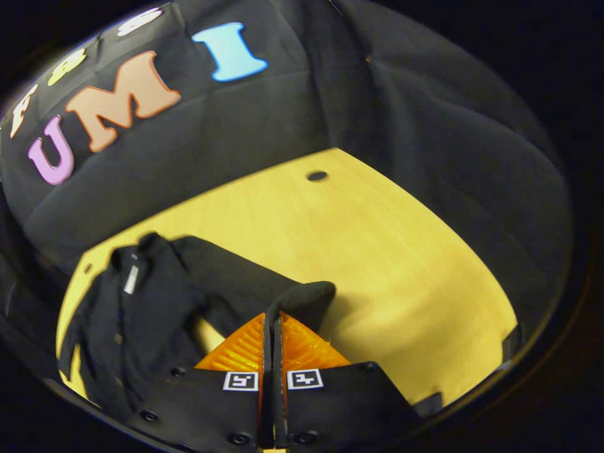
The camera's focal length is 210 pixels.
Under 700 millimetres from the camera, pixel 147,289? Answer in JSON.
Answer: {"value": true}
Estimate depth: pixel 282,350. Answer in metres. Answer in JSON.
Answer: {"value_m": 0.088}
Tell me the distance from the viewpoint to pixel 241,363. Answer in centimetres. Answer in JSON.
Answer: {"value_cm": 7.3}
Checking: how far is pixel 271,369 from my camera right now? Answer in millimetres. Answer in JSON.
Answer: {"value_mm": 72}
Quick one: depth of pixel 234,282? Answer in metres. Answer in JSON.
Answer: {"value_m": 0.305}
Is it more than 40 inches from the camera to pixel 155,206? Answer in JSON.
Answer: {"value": false}
